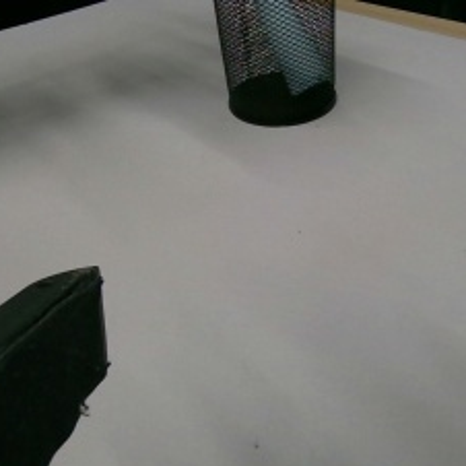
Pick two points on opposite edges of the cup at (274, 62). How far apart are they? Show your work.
Real size: about 7.8 cm
Opposite edges: (223, 62), (335, 62)
Apparent size = 335 - 223 = 112 px
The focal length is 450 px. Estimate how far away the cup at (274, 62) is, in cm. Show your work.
Distance from the camera = focal length * real size / apparent size = 450 * 7.8 / 112 = 31.3 cm
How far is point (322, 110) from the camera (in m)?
0.324
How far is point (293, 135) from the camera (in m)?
0.309
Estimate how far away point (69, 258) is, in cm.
23.9
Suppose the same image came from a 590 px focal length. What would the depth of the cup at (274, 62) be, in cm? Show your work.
Distance from the camera = focal length * real size / apparent size = 590 * 7.8 / 112 = 41.1 cm
